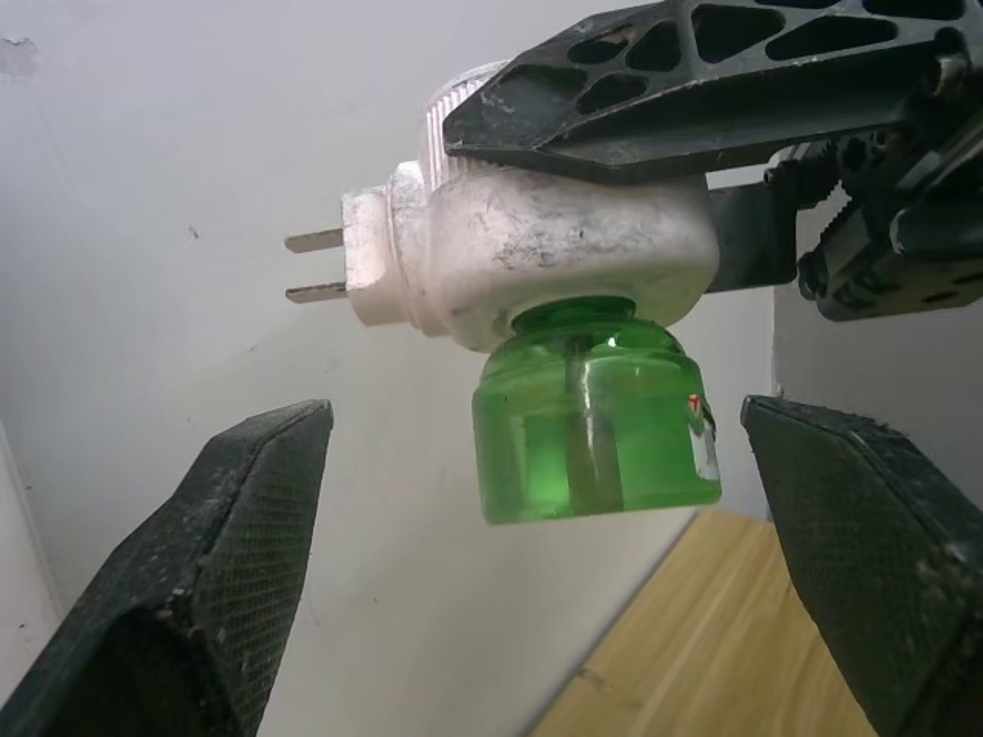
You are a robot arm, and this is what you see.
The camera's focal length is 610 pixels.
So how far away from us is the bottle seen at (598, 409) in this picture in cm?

Around 9.8 cm.

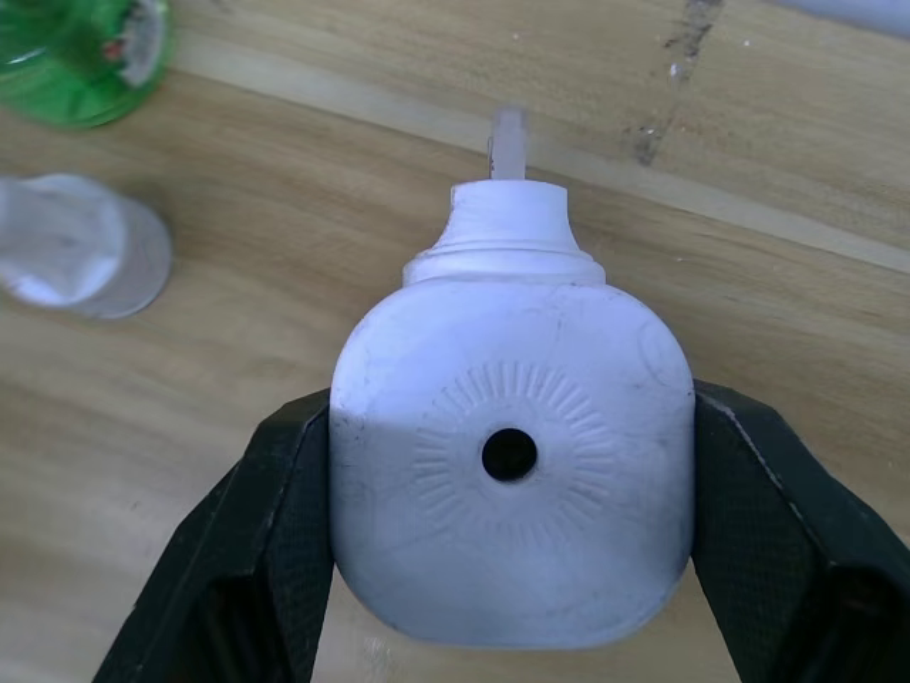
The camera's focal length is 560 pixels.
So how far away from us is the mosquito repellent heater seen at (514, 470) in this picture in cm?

Around 8.6 cm.

